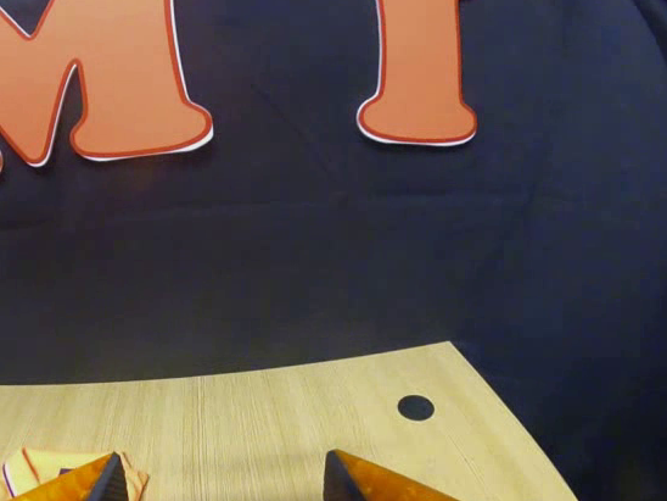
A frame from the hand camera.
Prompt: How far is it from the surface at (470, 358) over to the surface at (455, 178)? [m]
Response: 0.379 m

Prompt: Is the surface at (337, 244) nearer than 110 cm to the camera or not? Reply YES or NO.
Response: YES

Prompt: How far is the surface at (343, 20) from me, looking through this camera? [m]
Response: 0.339 m

